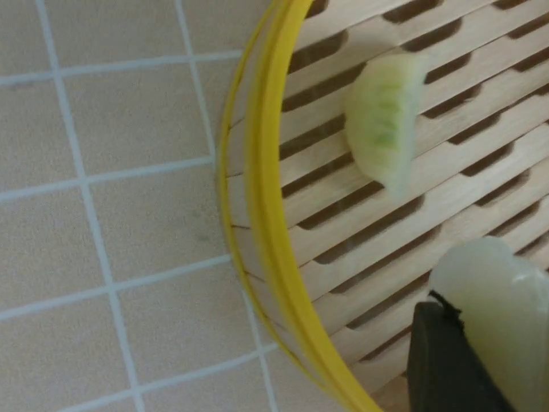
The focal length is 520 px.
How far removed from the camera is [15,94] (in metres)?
0.21

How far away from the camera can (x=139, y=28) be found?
0.733 feet

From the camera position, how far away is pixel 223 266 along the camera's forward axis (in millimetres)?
223

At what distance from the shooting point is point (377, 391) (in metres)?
0.22

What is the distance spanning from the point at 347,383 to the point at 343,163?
9.6cm

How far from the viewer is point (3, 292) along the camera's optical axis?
0.646 feet

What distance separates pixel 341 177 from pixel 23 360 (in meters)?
0.14

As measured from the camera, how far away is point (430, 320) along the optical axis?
0.10 m

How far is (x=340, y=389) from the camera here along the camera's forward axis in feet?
0.53

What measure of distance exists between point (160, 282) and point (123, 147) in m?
0.06

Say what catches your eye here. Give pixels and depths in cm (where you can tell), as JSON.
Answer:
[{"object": "greenish dumpling", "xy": [384, 120], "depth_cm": 21.4}, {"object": "pale dumpling", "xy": [501, 274]}]

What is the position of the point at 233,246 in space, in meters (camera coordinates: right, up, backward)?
(-0.017, -0.017, -0.216)

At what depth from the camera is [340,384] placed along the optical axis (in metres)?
0.16

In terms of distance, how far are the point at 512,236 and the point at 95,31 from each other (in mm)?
207

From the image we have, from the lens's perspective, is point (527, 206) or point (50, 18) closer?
point (50, 18)

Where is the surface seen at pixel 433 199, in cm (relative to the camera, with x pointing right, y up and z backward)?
(7.2, 0.3, -23.2)

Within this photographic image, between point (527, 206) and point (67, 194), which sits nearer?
point (67, 194)
